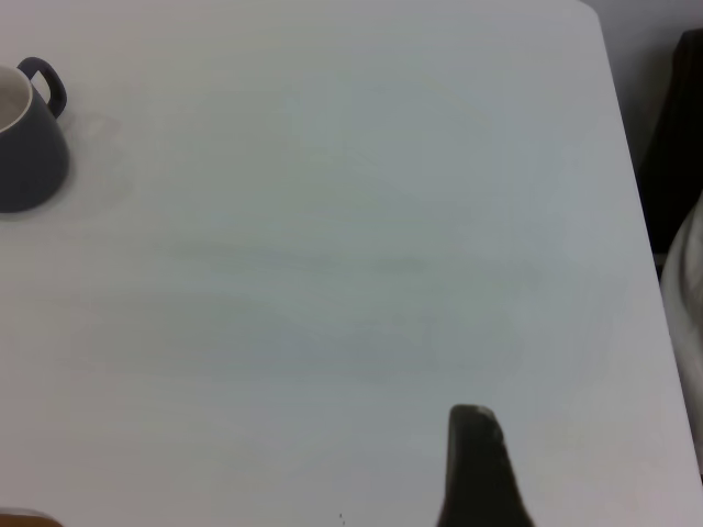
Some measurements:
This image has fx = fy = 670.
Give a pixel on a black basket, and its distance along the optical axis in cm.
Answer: I can't answer that: there isn't a black basket in the photo.
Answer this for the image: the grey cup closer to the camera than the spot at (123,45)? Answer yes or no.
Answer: yes
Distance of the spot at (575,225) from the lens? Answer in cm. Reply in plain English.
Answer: I'd say 54.0 cm.
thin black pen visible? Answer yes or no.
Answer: no
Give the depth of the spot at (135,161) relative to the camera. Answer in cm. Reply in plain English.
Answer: Around 56.0 cm.
